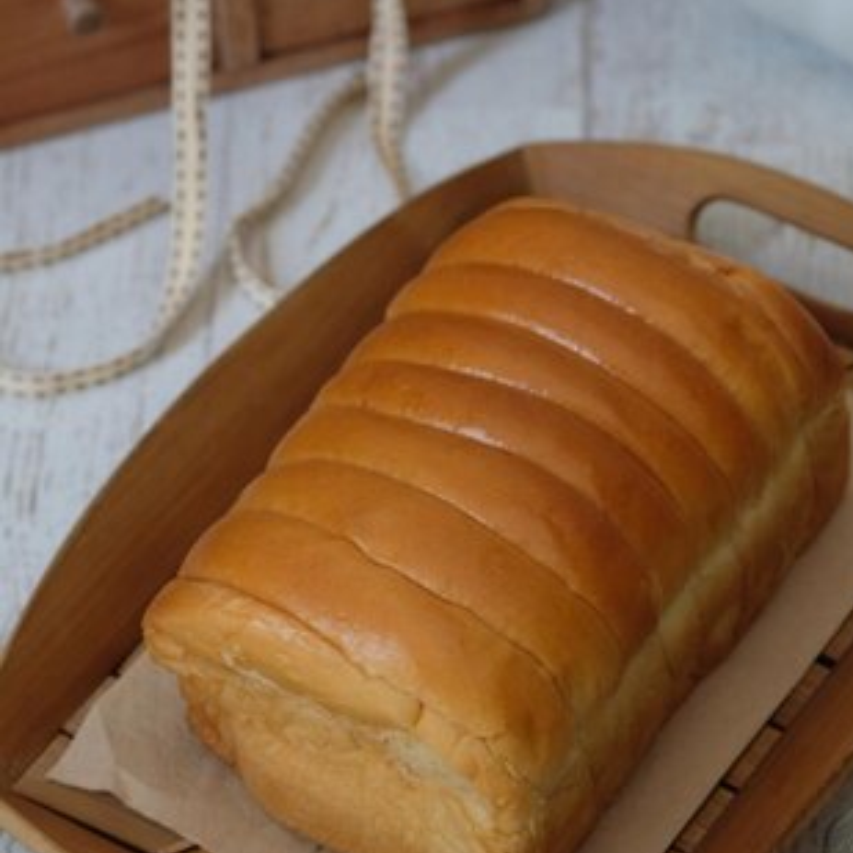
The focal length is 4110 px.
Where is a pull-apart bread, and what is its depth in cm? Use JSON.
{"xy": [506, 547], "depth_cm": 116.1}
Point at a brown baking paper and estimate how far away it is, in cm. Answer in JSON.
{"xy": [647, 801], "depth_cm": 120.0}
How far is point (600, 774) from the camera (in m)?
1.18
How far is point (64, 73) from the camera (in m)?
1.41
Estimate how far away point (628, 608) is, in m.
1.17
